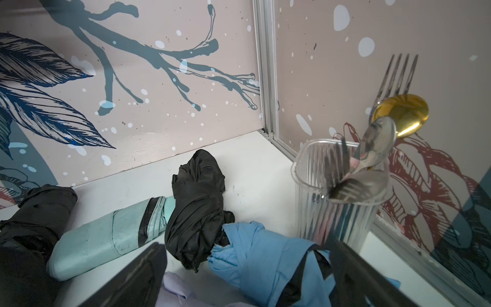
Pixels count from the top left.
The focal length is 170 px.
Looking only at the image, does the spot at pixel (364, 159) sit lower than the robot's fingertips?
No
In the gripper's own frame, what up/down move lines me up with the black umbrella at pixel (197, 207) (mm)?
65 millimeters down
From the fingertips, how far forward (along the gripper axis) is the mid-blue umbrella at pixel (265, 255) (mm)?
Approximately 46 millimeters
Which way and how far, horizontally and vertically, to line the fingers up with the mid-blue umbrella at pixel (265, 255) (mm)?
18 millimeters right and 72 millimeters down
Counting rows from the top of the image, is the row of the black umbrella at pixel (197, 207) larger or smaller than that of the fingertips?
Smaller
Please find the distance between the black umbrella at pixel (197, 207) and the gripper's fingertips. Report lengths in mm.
Approximately 134 millimeters
